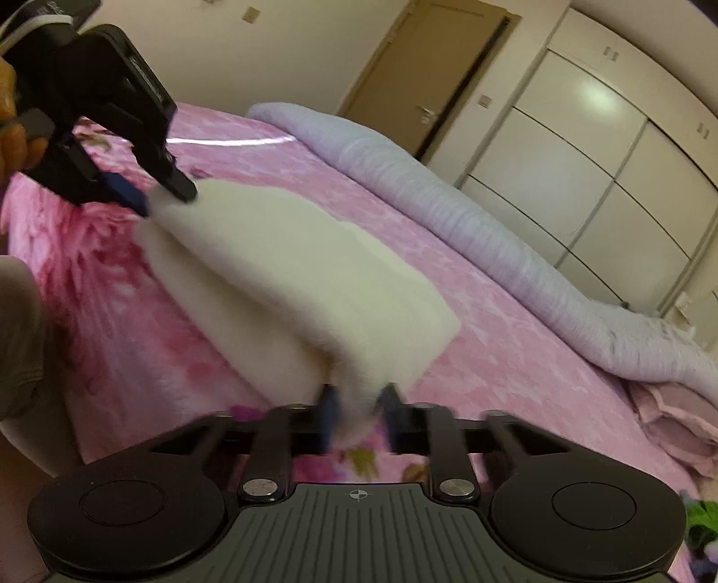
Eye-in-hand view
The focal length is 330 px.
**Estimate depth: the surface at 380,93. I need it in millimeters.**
The depth is 2079 mm.

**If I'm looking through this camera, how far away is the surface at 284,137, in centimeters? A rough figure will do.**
Depth: 94 cm.

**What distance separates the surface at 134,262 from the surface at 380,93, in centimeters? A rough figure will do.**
~247 cm

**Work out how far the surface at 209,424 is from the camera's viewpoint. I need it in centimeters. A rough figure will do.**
Roughly 8 cm from the viewpoint.

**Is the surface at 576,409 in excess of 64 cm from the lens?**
No

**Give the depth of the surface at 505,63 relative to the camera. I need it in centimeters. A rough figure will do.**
Around 169 cm.

